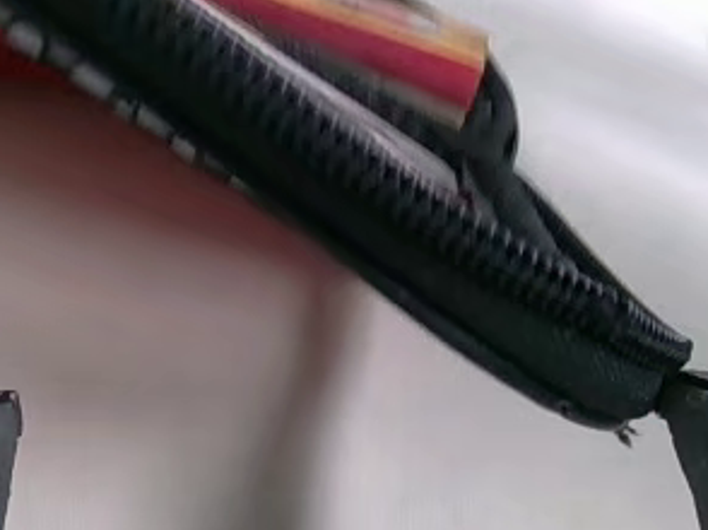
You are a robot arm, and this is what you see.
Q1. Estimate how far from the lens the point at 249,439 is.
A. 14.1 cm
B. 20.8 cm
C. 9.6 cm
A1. A. 14.1 cm

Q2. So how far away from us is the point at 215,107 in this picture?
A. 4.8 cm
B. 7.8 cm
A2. B. 7.8 cm

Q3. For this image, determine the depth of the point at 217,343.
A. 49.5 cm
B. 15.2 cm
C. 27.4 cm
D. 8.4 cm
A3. B. 15.2 cm

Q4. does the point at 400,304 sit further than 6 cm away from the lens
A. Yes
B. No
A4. A. Yes

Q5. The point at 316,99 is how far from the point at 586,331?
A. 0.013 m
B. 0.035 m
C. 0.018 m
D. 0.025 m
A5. B. 0.035 m

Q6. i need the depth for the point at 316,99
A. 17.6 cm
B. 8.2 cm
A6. B. 8.2 cm

